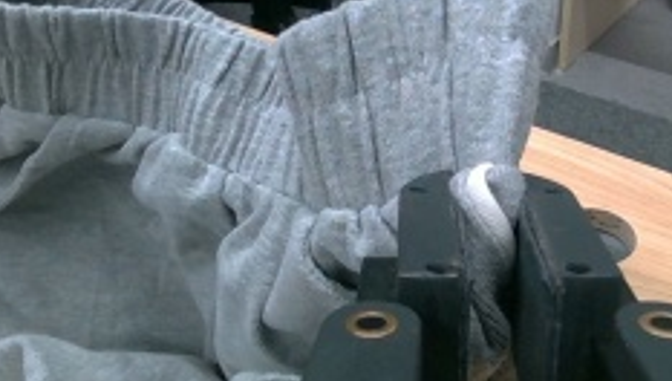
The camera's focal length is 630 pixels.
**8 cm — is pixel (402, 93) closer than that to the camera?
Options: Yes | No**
No

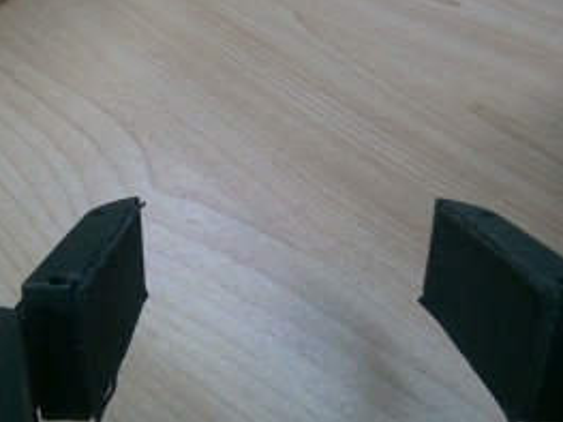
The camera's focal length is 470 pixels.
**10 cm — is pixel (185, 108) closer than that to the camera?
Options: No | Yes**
No

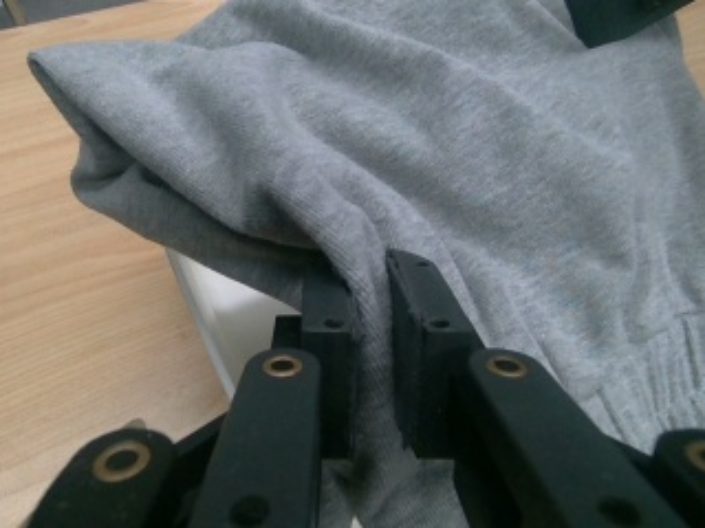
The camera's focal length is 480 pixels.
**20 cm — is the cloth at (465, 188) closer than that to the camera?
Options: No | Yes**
Yes

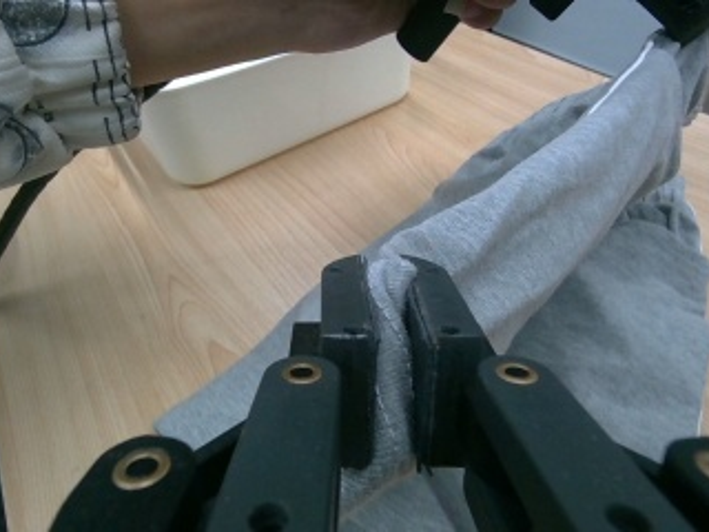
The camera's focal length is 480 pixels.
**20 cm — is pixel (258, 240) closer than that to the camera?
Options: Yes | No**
No

